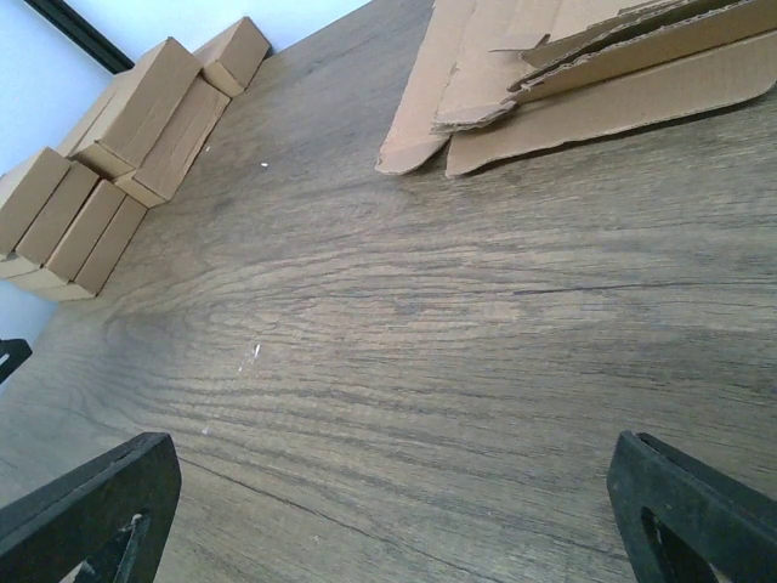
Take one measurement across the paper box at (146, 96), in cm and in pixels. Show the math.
True size ~ 19.7 cm
Edges: (98, 171), (180, 45)
Size in pixels = sqrt((180 - 98)**2 + (171 - 45)**2) = 150 px
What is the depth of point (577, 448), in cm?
18.0
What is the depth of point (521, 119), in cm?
27.5
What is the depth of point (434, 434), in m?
0.219
